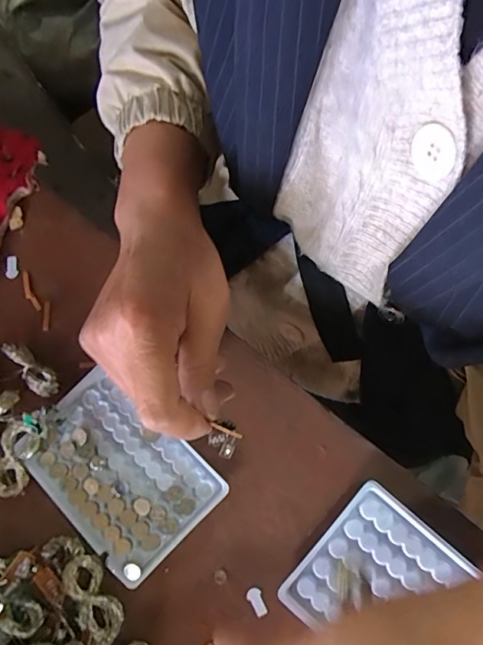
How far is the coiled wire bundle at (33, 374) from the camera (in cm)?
32.1
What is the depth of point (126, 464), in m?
0.303
